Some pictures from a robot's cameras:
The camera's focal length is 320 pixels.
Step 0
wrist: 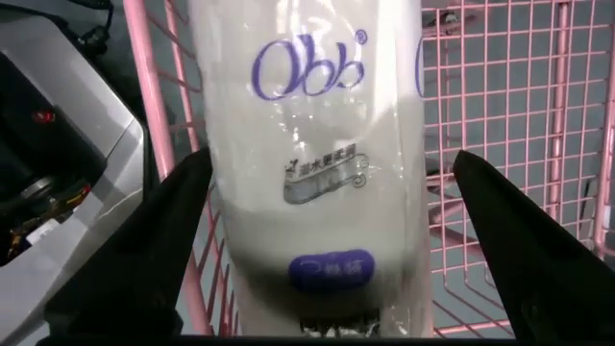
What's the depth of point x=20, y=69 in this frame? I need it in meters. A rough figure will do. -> The camera is 0.52 m from point x=20, y=69.
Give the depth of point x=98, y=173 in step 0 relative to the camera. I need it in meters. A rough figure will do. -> Close to 0.56 m.
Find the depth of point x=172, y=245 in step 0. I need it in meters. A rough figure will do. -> Maybe 0.09 m.
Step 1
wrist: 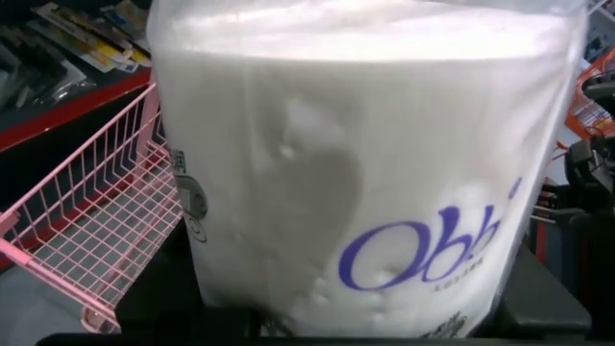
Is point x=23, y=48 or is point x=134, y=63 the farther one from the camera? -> Point x=134, y=63, by depth.
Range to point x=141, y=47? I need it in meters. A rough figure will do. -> I'd say 0.97 m.
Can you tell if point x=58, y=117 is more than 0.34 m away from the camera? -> Yes
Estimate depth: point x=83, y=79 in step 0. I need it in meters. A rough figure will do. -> I'd say 0.53 m.
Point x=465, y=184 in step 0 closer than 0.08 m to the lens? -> No
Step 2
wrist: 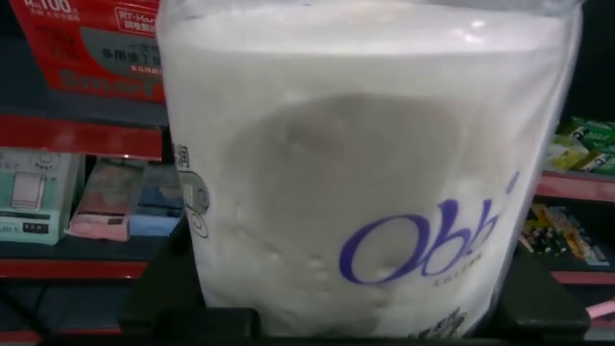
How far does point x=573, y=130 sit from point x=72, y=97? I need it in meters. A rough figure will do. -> About 0.77 m apart.
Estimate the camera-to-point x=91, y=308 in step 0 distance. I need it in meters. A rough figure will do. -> That's 0.07 m.
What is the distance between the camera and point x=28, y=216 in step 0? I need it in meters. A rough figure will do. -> It's 0.67 m away.
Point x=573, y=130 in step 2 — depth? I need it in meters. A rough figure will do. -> That's 0.55 m.
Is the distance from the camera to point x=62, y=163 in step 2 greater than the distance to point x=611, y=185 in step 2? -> Yes
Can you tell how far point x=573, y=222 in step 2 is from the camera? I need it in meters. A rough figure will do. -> Close to 1.04 m.
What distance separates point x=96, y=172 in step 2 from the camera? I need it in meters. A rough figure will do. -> 0.75 m or so.
